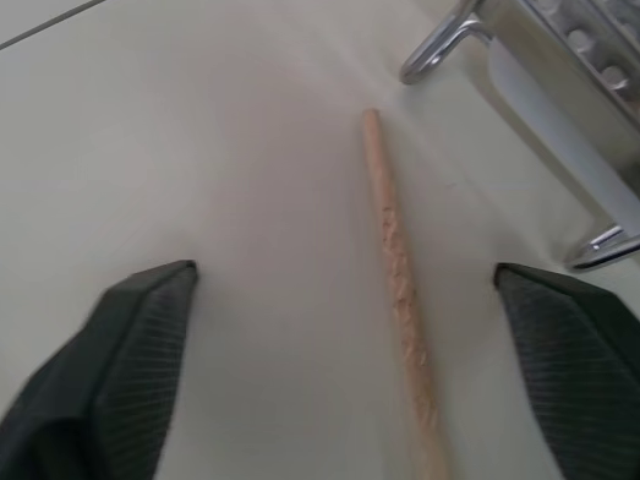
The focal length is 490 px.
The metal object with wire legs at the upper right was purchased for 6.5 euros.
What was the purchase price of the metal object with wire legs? The metal object was purchased for 6.5 euros.
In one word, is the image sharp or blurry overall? Blurry
Determine whether point (x=597, y=137) is positioned farther from the camera than point (x=317, y=153). Write 1 for yes and 0 for no. 0
Looking at this photo, is point (x=349, y=401) farther from the camera than point (x=316, y=26)? Write 1 for yes and 0 for no. 0
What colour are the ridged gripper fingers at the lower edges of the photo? Black or dark grey
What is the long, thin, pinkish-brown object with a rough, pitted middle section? It is a slender stick.
The loose chopstick @ (x=404, y=314) — depth (centimeters)? Answer in a sentence. Looking through the camera, the loose chopstick @ (x=404, y=314) is about 9.8 cm away.
